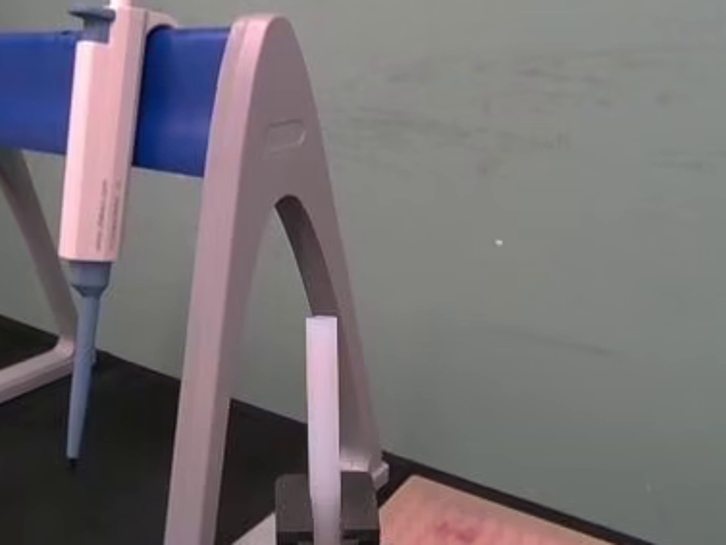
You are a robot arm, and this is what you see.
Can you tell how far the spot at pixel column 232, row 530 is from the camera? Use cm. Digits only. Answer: 42.2
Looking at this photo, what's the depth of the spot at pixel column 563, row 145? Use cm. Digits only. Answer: 65.6
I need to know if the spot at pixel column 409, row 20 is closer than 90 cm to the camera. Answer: yep
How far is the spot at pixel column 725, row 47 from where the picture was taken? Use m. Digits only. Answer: 0.575
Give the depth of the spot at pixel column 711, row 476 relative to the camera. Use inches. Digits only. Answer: 26.8
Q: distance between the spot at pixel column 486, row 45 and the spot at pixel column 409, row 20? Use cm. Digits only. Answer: 7.8
